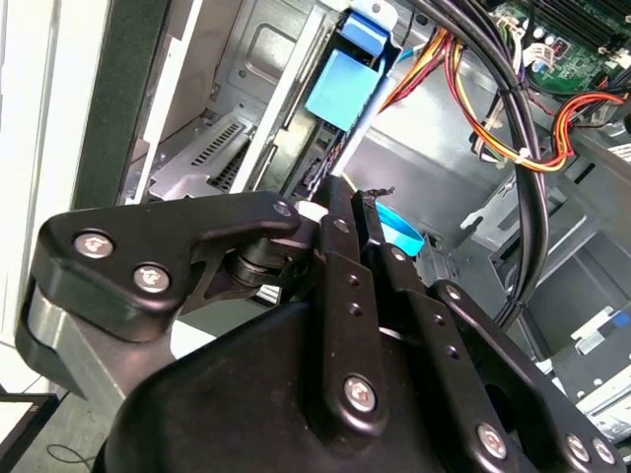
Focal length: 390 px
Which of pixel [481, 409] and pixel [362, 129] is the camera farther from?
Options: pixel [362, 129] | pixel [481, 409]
pixel [362, 129]
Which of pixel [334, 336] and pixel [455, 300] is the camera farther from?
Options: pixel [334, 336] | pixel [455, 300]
pixel [455, 300]
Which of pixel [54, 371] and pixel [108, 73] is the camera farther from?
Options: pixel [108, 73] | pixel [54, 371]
pixel [108, 73]
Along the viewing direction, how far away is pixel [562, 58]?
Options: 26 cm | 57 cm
26 cm
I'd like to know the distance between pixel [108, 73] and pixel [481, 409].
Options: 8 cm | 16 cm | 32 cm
16 cm
